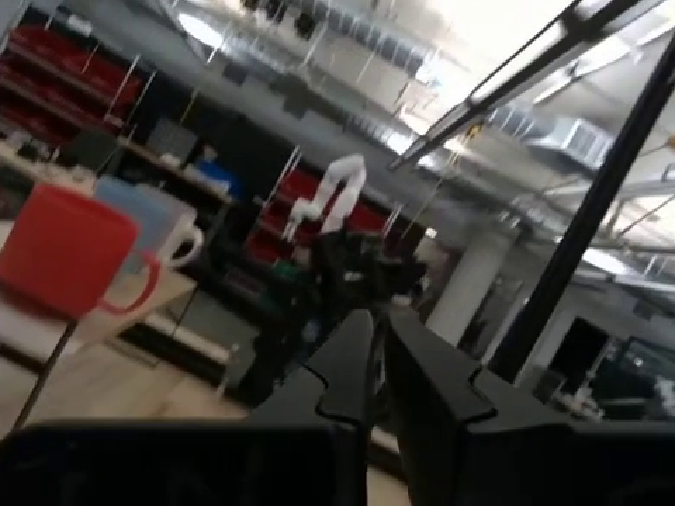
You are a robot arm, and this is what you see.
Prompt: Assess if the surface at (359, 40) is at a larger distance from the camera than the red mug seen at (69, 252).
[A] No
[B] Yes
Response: B

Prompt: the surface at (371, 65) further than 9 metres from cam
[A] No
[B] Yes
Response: A

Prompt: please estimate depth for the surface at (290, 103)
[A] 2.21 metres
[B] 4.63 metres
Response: B

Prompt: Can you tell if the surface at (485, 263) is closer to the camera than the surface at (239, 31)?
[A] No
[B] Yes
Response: A

